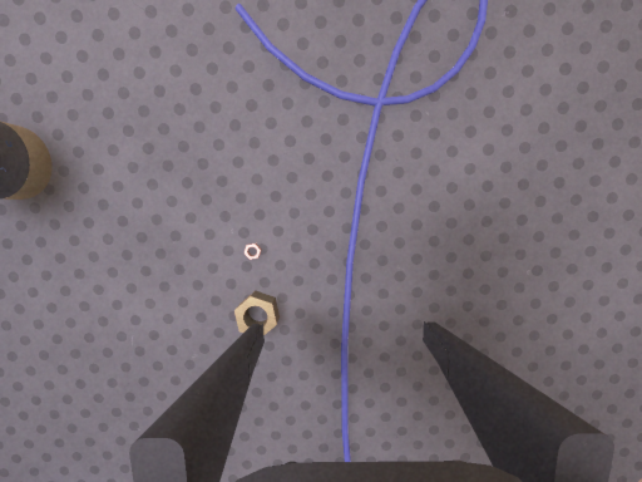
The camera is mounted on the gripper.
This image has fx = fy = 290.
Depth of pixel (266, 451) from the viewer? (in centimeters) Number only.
22.0
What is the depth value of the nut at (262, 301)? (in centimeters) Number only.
19.1
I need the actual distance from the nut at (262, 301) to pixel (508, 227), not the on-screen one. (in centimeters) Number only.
17.2
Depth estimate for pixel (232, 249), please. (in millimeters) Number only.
201
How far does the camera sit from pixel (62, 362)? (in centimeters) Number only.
21.3
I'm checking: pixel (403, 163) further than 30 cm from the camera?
No.
